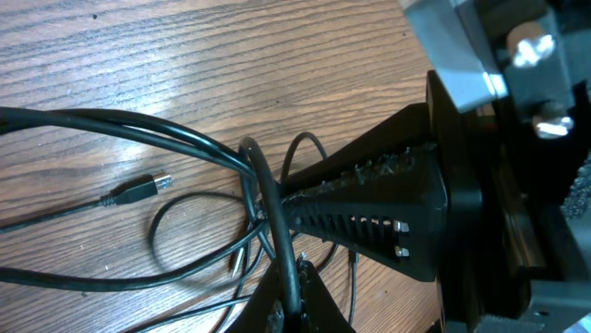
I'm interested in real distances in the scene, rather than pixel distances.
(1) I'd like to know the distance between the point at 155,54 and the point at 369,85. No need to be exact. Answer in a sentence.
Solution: My estimate is 24 cm.
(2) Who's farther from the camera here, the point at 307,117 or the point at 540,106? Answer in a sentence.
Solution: I'd go with the point at 307,117.
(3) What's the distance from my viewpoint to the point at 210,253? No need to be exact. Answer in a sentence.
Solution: That's 26 cm.
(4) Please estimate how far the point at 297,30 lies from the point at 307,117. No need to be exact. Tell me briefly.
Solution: approx 9 cm
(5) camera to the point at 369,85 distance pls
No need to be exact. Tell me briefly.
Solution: Roughly 37 cm.
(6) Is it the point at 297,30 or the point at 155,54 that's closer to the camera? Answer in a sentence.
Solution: That would be the point at 155,54.
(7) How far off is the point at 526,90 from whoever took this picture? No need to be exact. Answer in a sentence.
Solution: The camera is 6 cm from the point at 526,90.
